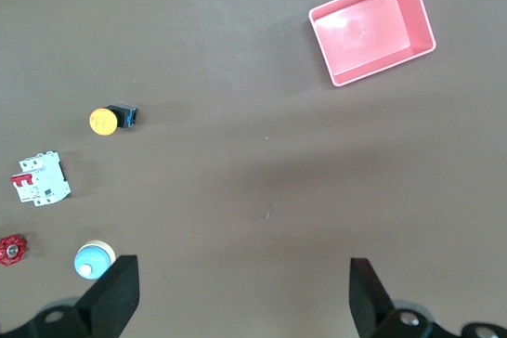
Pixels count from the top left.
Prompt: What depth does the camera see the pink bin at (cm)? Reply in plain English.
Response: From the lens, the pink bin is about 53.7 cm away.

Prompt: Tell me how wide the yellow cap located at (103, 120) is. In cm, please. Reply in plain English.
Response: A gripper closing on the yellow cap located at (103, 120) needs an opening of about 3.8 cm.

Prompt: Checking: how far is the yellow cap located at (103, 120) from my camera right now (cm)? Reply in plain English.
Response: In this image, the depth of the yellow cap located at (103, 120) is roughly 50.0 cm.

